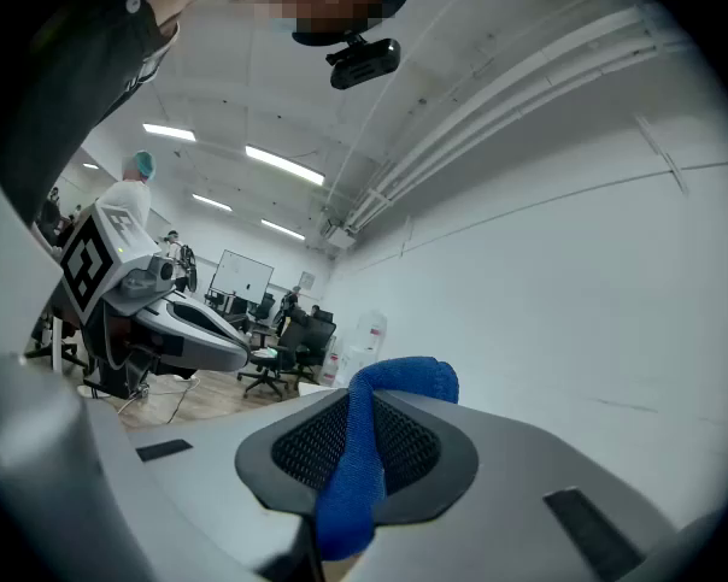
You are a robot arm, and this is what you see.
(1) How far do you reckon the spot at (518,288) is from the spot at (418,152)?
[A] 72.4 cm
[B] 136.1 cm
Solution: B
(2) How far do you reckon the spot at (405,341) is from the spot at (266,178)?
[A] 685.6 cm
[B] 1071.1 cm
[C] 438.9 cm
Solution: C
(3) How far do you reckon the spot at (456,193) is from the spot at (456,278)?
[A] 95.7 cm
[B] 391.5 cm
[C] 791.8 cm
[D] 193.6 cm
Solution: A
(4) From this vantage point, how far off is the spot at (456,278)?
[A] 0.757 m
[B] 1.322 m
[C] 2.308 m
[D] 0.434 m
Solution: B
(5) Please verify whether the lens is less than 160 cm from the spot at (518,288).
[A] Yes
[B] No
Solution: A
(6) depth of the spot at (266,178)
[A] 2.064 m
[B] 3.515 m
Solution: B
